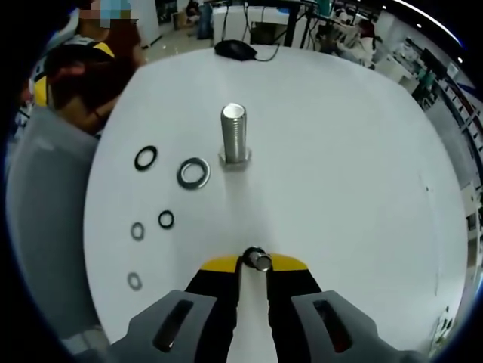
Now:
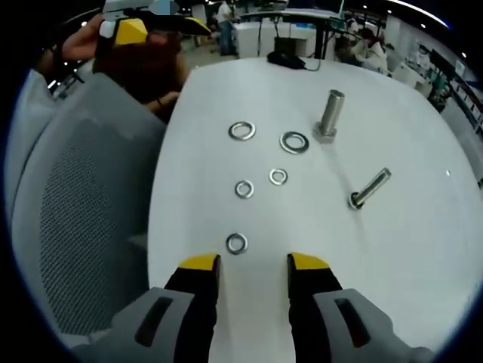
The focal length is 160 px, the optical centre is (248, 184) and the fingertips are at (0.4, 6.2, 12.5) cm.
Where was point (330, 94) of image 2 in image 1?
[222, 119]
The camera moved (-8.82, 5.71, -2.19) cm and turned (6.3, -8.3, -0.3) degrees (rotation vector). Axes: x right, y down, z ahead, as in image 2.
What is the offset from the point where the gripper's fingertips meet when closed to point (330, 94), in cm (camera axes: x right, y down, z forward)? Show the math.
In image 1: (222, 119)
Lens distortion: too large to triangulate
Depth by eye ≈ 13.6 cm
Right of the camera ≈ 8.8 cm
Down from the camera ≈ -9.6 cm
From the fingertips = (right, down, depth) - fingertips = (8.8, -9.6, 13.6) - (0.4, 6.2, 12.5) = (8.4, -15.8, 1.1) cm
Between the fingers? no
